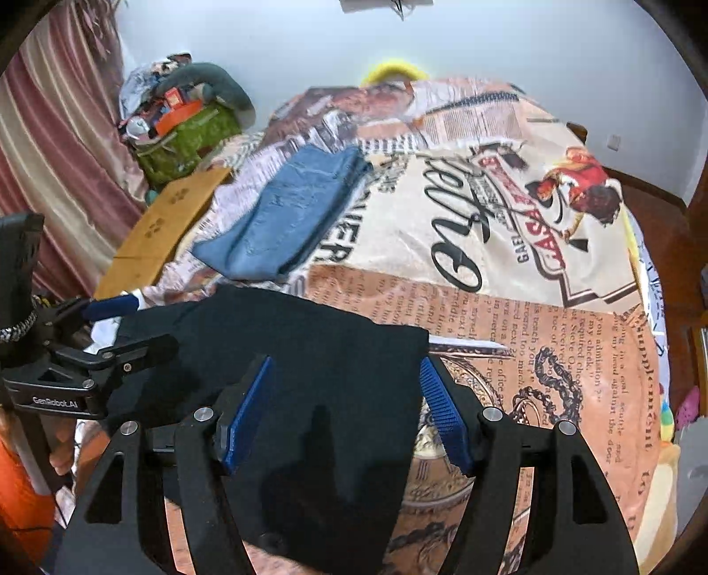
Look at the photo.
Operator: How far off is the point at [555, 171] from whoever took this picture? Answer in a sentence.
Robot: In this image, the depth of the point at [555, 171] is roughly 11.1 inches.
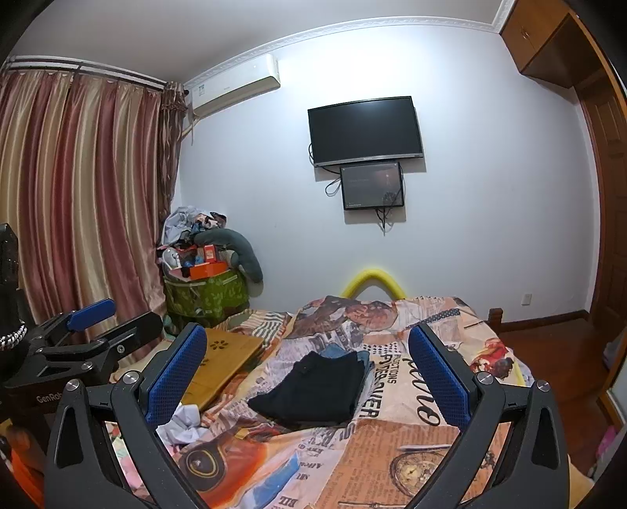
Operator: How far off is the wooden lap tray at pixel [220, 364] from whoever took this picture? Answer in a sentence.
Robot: In this image, the depth of the wooden lap tray at pixel [220, 364] is roughly 30.4 inches.
